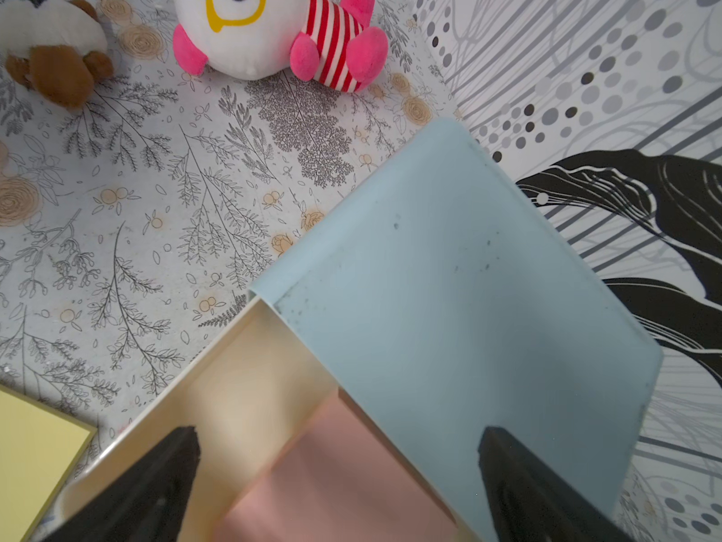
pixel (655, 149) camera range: 28.2 centimeters
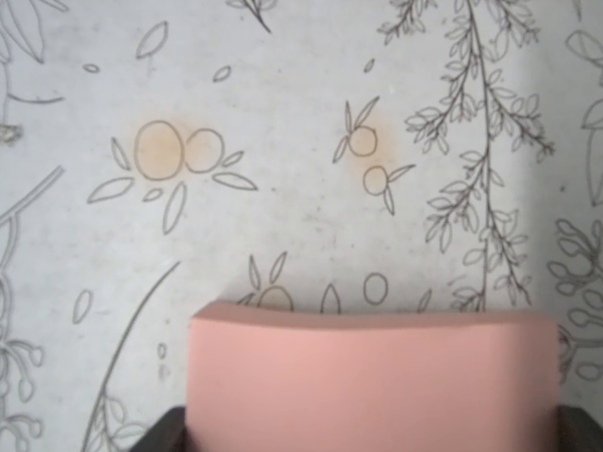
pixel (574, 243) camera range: 9.9 centimeters
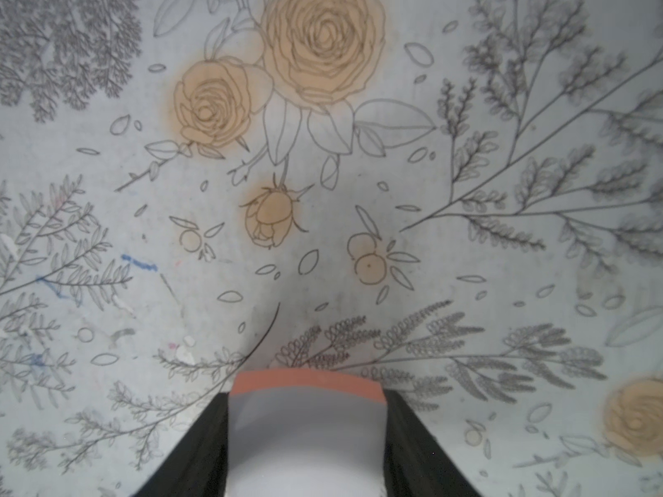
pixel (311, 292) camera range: 9.9 centimeters
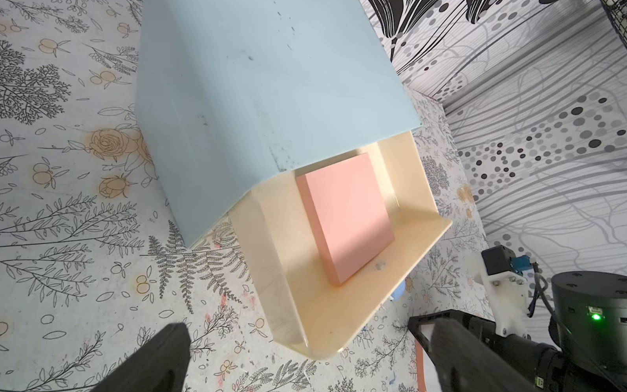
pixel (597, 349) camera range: 21.3 centimeters
